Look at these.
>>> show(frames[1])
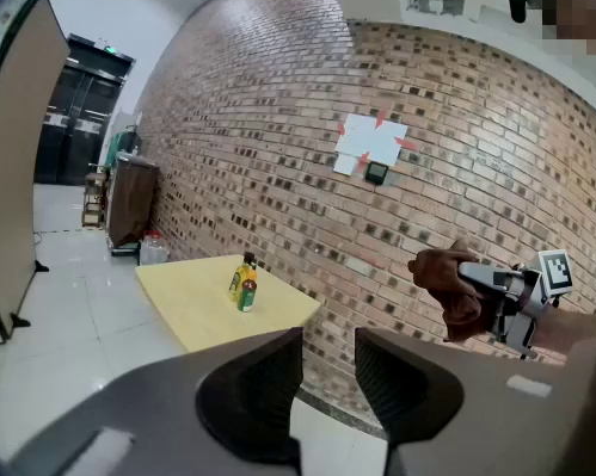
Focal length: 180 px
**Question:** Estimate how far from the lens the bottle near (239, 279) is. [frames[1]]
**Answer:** Approximately 66.1 centimeters.

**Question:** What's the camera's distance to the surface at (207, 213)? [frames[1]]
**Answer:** Approximately 131.7 centimeters.

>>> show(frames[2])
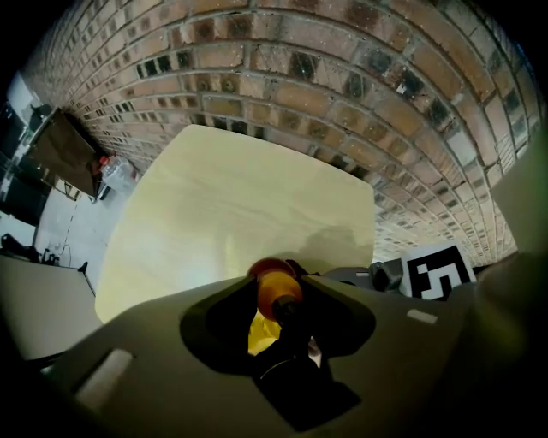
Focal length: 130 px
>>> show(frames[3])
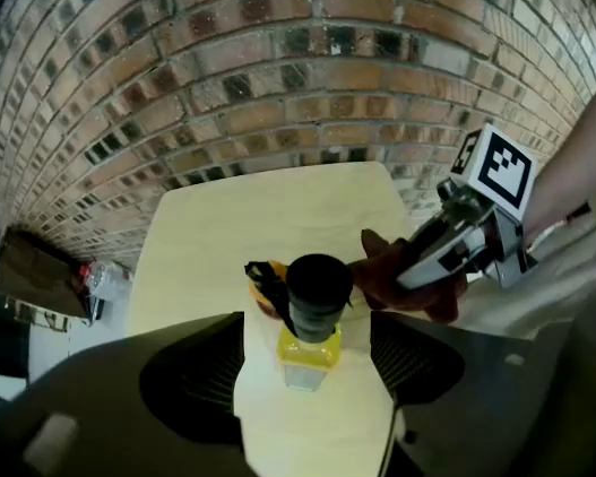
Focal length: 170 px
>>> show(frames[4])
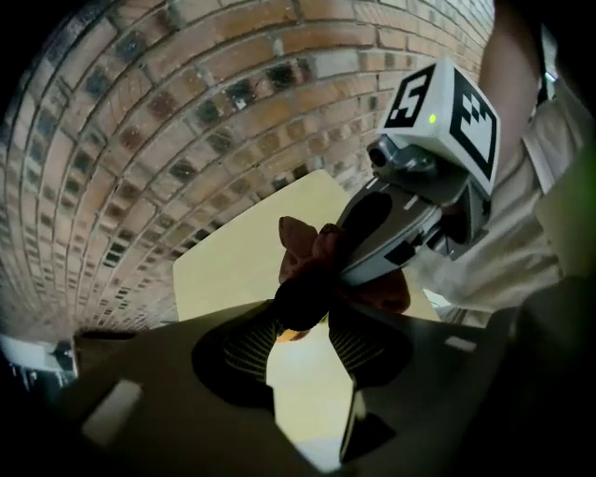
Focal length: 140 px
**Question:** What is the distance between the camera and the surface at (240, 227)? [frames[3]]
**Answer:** Approximately 33.0 centimeters.

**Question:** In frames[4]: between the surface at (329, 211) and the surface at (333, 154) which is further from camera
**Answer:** The surface at (333, 154).

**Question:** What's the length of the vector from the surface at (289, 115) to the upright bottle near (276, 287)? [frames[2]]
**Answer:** Approximately 31.8 centimeters.

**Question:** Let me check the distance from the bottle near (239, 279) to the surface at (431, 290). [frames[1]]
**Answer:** Approximately 61.3 centimeters.

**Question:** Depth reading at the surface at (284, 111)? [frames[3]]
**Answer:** Approximately 27.5 centimeters.

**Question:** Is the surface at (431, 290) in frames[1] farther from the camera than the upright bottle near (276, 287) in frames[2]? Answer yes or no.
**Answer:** Yes.

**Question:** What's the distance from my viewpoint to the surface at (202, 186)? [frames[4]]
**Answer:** Approximately 27.7 centimeters.

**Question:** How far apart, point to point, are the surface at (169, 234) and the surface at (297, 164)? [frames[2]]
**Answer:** Approximately 32.8 centimeters.

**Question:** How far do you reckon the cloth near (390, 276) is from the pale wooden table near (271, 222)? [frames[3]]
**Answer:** Approximately 23.3 centimeters.

